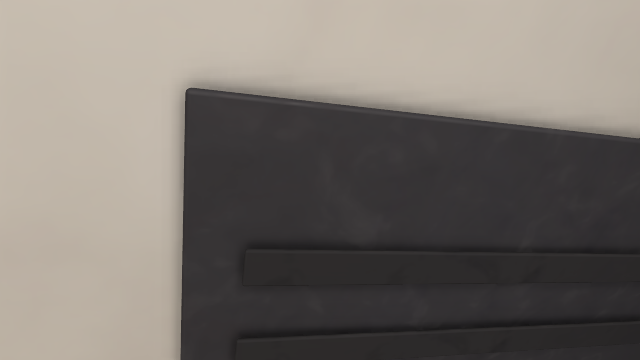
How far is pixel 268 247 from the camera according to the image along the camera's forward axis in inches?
10.30

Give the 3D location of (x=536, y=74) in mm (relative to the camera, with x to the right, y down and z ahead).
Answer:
(148, -72, 261)

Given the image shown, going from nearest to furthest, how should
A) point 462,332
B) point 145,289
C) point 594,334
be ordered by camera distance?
point 145,289 < point 462,332 < point 594,334

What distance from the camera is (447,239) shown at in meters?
0.292

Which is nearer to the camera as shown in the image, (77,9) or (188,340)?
(77,9)

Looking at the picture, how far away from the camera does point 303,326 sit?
299 millimetres

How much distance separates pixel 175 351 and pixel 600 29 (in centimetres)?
38.6

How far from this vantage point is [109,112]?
0.216 metres

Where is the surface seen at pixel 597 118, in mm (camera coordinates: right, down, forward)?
(209, -46, 288)

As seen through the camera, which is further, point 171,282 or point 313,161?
point 171,282

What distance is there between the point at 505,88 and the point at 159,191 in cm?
24.0

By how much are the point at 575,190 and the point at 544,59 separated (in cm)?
10.9

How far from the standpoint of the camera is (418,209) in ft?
0.900

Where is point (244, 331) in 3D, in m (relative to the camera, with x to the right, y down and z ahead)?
(-0.057, 0.115, 0.289)

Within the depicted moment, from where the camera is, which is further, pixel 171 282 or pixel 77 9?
pixel 171 282

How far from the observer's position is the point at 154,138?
0.745 ft

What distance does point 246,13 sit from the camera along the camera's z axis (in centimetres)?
20.9

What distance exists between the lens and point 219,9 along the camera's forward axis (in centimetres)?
20.6

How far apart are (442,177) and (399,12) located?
113 mm

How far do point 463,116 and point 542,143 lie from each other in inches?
2.47

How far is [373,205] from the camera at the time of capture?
10.43 inches

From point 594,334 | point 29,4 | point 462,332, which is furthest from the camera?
point 594,334

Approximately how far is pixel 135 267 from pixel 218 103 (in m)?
0.132
